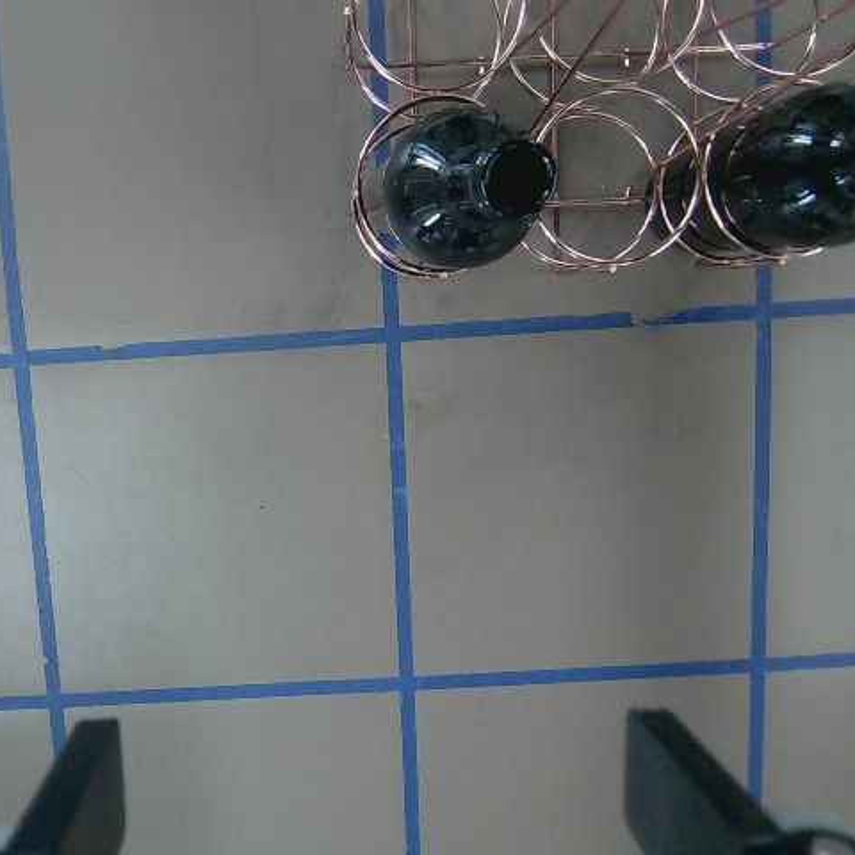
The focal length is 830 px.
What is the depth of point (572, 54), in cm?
51.2
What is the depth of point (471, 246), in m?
0.367
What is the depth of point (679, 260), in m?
0.527
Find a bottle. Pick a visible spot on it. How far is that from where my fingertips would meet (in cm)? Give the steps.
Where the fingertips would meet: at (367, 725), depth: about 16.0 cm
Bottle: at (478, 170), depth: about 28.2 cm
Ahead = object depth - fingertip depth = 28.2 - 16.0 = 12.2 cm
Right of the fingertips: about 4.7 cm
Down from the fingertips: about -14.5 cm
Distance = sqrt(ahead^2 + right^2 + down^2) = sqrt(12.2^2 + 4.7^2 + (-14.5)^2) = 19.5 cm
